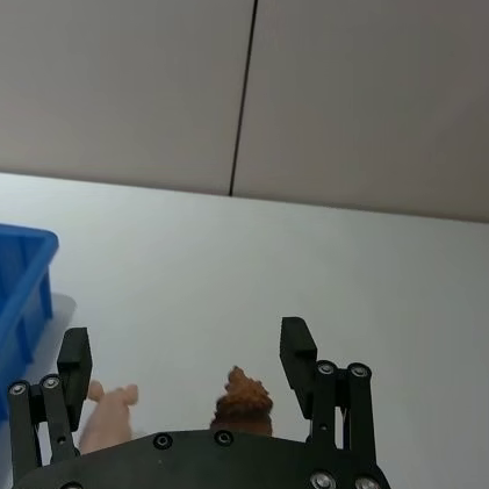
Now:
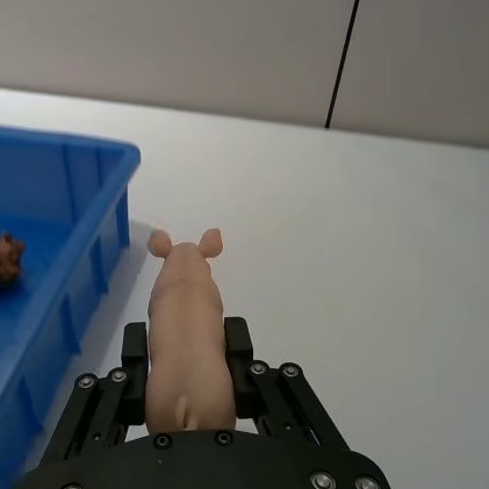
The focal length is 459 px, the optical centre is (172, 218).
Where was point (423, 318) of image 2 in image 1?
hidden
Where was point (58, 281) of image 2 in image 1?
out of view
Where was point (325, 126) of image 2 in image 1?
[229, 193]
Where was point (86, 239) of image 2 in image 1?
[9, 323]
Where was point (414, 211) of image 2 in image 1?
[297, 269]
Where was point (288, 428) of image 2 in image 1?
on the gripper
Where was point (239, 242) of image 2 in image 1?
[150, 306]
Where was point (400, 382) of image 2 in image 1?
[275, 420]
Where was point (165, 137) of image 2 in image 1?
[87, 210]
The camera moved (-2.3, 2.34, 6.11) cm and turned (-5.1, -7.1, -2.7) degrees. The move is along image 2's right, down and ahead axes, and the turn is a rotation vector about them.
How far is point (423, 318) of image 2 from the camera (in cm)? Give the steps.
In image 1: hidden, so can't triangulate
Estimated depth ~ 28.6 cm
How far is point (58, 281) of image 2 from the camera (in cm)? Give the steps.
In image 1: out of view, so can't triangulate
Estimated depth ~ 20.4 cm
